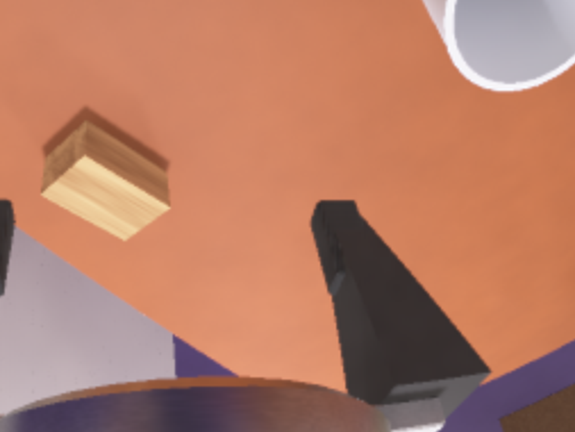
**Is the block at [105, 183] farther from the camera than the spot at [267, 228], or is it the other way around?**
the spot at [267, 228]

**How far into the scene is the spot at [201, 3], counting from the camera?**
0.237 metres

**Is the spot at [21, 203] farther from the camera than the spot at [564, 164]? Reply YES or NO.**
NO

**What's the distance to the spot at [94, 158] from the camera position?**
0.258 metres

**Calculate the distance from the spot at [94, 158] to the block at [105, 183].**
0.015 metres

**So how far is the spot at [267, 228] from the spot at [201, 3]?**
0.157 metres

